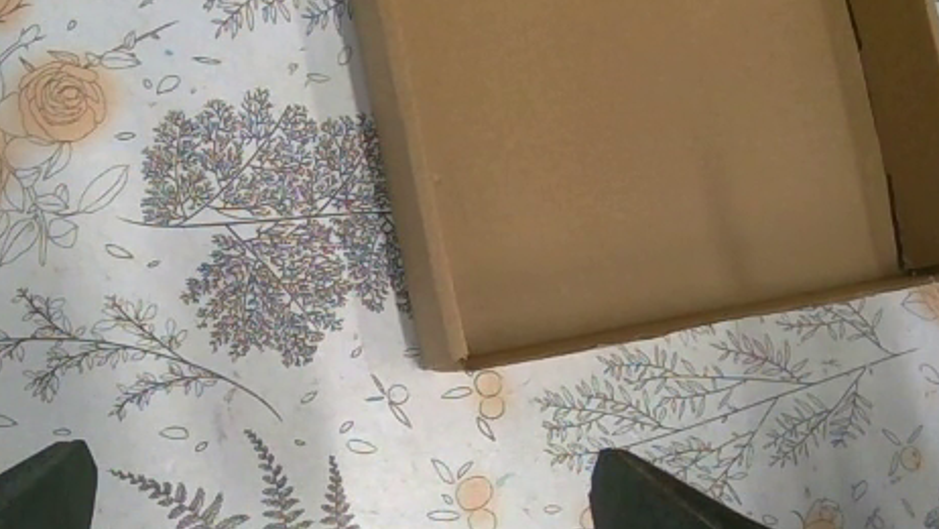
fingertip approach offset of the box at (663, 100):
192 mm.
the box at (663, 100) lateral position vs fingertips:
112 mm right.
